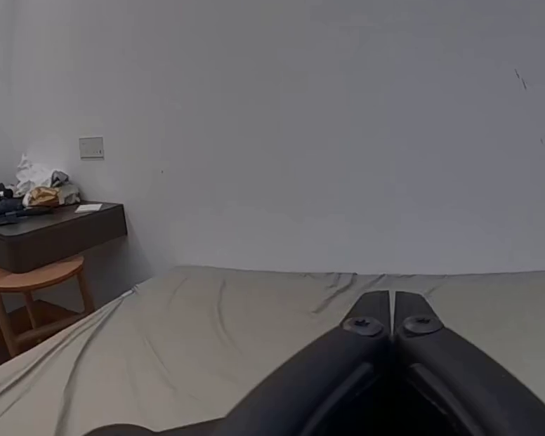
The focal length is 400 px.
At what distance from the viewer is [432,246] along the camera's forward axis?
49.83 inches

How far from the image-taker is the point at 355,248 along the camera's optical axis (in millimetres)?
1378

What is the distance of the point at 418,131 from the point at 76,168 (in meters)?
1.60

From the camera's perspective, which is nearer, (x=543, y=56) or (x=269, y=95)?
(x=543, y=56)

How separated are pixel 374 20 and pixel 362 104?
28.6 centimetres

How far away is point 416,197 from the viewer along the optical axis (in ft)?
4.09

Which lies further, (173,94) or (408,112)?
(173,94)

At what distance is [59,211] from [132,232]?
0.34 m

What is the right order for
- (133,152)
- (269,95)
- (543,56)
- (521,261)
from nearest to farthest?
(543,56)
(521,261)
(269,95)
(133,152)

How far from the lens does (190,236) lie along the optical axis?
5.439 ft

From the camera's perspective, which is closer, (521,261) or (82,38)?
(521,261)

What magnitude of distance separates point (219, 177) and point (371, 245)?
0.62 metres

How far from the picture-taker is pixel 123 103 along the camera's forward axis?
165.9 centimetres

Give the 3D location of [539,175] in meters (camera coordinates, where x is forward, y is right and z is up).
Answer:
(1.060, 0.832, 0.101)

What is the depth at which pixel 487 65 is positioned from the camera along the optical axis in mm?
1041

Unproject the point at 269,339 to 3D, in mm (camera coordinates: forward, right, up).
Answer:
(1070, -21, -325)

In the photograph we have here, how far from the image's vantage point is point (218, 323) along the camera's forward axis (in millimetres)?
1188

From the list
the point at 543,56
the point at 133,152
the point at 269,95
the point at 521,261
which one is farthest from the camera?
the point at 133,152

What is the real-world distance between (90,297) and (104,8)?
48.21 inches

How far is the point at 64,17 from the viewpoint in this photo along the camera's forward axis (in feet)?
5.72

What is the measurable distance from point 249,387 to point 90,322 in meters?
0.62

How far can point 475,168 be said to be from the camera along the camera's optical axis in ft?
3.75

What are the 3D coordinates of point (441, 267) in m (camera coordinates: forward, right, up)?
(1.272, 0.554, -0.186)
